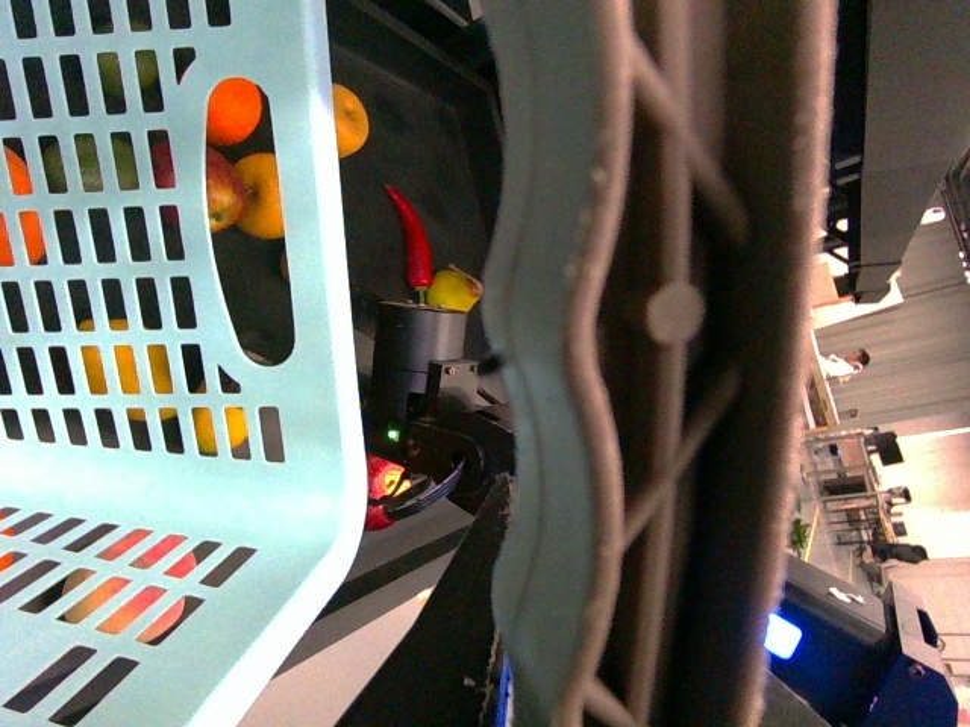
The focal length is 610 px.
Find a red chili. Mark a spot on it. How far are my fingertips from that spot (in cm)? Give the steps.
Where the fingertips would meet: at (537, 497), depth ≈ 10.2 cm
Red chili: at (419, 249), depth ≈ 78.5 cm
Ahead = object depth - fingertip depth = 78.5 - 10.2 = 68.3 cm
Right of the fingertips ≈ -9.3 cm
Down from the fingertips ≈ -17.9 cm
Distance = √(ahead² + right² + down²) = √(68.3² + (-9.3)² + (-17.9)²) = 71.2 cm
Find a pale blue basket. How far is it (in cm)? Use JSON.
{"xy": [288, 515], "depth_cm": 22.7}
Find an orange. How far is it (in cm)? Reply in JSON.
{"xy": [25, 182], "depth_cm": 23.1}
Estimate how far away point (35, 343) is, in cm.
23.5
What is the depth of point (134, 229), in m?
0.219
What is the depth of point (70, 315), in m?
0.229
